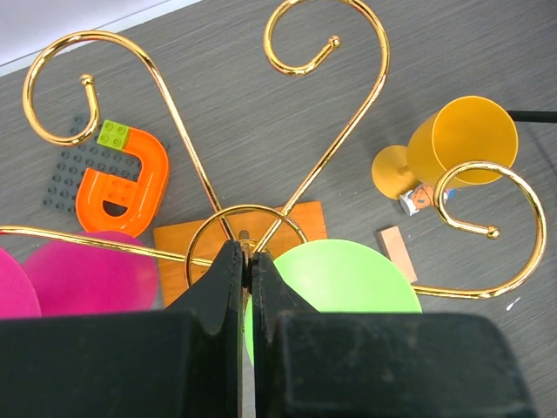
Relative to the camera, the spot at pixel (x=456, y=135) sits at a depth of 42.2 cm.
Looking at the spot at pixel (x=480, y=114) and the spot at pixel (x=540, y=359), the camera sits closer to the spot at pixel (x=480, y=114).
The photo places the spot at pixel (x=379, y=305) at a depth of 16.3 cm.
